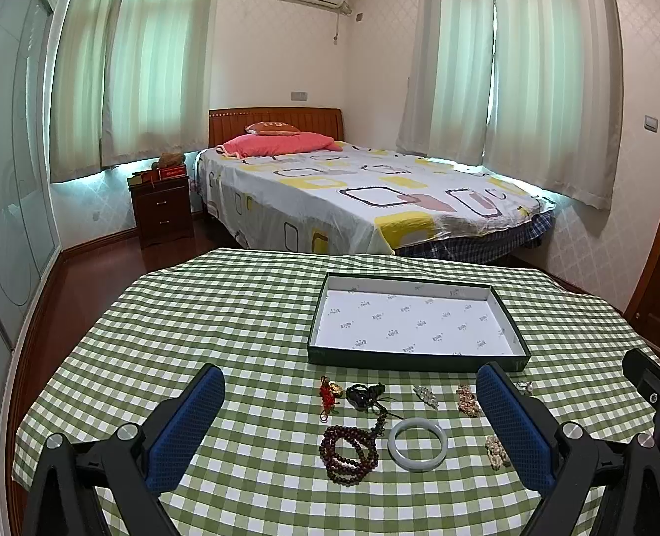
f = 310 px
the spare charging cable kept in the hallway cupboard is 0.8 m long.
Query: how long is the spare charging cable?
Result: the spare charging cable is 0.8 m long.
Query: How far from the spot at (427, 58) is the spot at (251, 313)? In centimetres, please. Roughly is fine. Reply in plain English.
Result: It comes to 227 centimetres.
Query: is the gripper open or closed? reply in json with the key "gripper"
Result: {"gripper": "open"}
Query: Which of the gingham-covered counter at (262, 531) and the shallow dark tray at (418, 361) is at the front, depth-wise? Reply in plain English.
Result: The gingham-covered counter is closer.
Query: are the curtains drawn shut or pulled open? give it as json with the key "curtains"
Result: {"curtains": "shut"}
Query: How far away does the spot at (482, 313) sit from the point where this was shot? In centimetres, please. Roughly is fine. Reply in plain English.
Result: Its depth is about 52 centimetres.
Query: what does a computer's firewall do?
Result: it filters network traffic to block connections that aren't allowed.
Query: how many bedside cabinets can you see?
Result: just one
